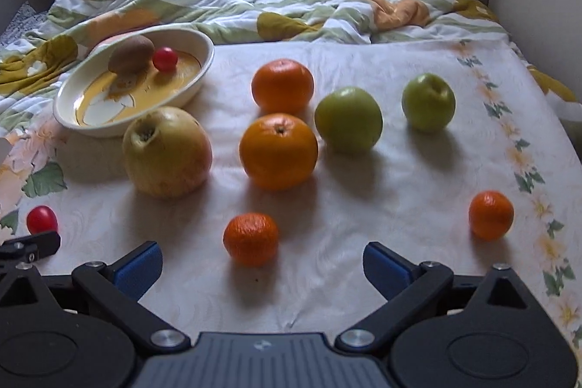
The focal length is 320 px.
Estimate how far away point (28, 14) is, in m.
1.039
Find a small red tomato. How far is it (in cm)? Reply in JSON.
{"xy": [165, 59], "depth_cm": 34.0}
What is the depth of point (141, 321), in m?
0.062
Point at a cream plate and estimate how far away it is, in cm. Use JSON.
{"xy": [205, 51], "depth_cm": 34.0}
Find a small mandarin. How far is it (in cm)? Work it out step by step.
Position in the image: (251, 239)
Edge pixels: (222, 240), (278, 240)
Apparent span = 278 − 222 = 56 px
Actual span ≈ 3.4 cm
Distance from the camera = focal length × actual span ÷ apparent span = 320 × 3.4 ÷ 56 = 19.4 cm
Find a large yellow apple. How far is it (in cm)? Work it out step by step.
Position in the image: (167, 152)
Edge pixels: (146, 114), (187, 194)
Apparent span = √((187 − 146)² + (194 − 114)²) = 90 px
Actual span ≈ 6.5 cm
Distance from the camera = focal length × actual span ÷ apparent span = 320 × 6.5 ÷ 90 = 23.1 cm
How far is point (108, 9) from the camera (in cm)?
87.5
